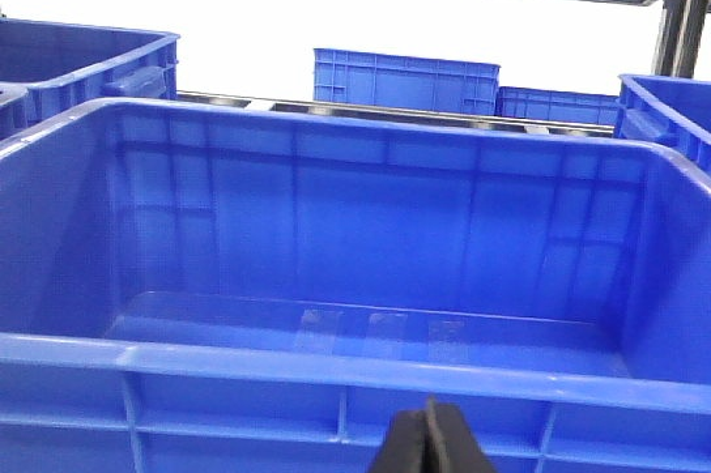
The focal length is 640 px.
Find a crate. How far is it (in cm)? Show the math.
Position in the image: (347, 76)
Opposite edges: (316, 74), (495, 90)
Apparent size = √((495 − 316)² + (90 − 74)²) = 180 px
Real size ≈ 43.1 cm
Distance = focal length × real size / apparent size = 640 × 43.1 / 180 = 153.2 cm
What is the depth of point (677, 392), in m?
0.207
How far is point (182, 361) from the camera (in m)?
0.201
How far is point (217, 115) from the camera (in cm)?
47.4
